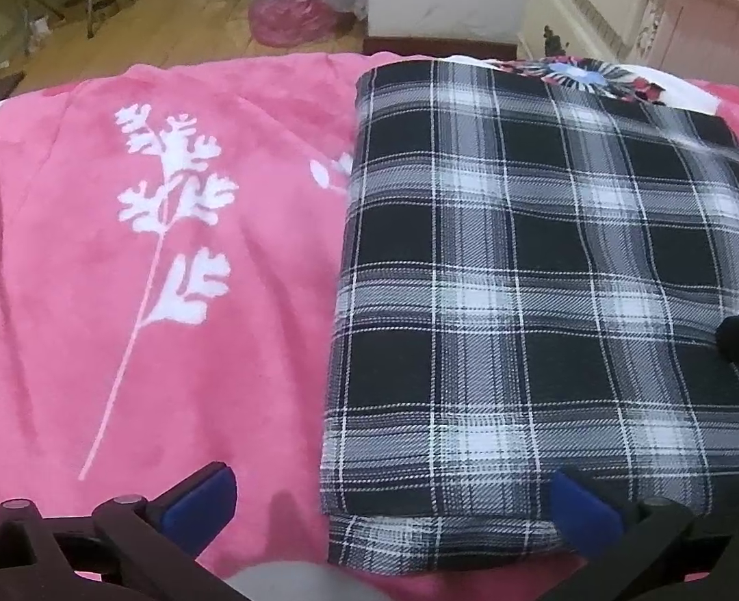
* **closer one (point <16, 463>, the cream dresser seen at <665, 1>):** point <16, 463>
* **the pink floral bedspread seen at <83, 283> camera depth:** 23 cm
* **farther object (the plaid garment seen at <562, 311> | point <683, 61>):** point <683, 61>
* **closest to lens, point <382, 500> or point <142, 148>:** point <382, 500>
